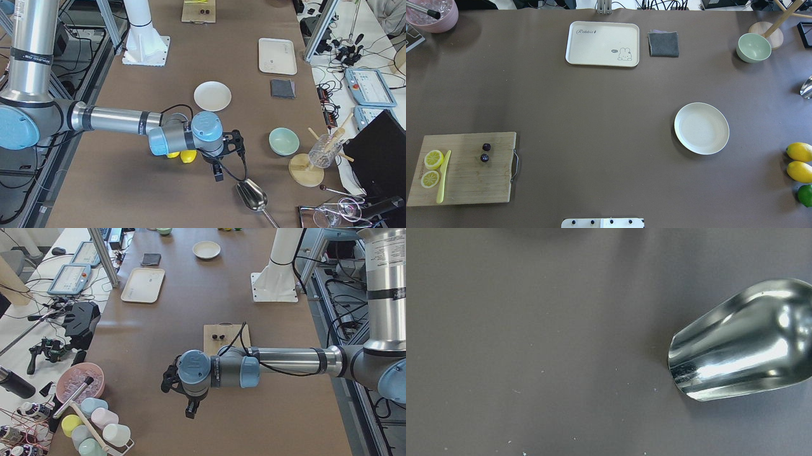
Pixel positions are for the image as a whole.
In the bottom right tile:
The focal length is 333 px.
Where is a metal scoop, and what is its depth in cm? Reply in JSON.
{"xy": [753, 341], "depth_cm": 30.4}
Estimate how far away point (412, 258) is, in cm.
35.5
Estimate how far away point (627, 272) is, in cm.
34.5
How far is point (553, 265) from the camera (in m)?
0.349
